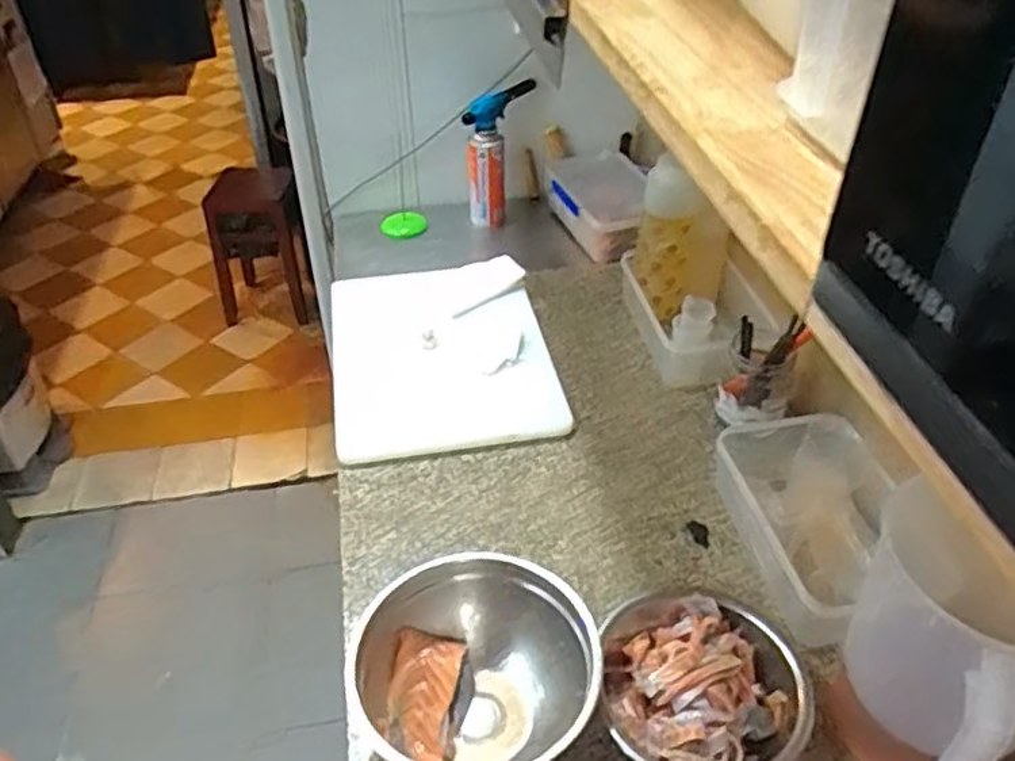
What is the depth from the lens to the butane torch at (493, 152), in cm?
144.1
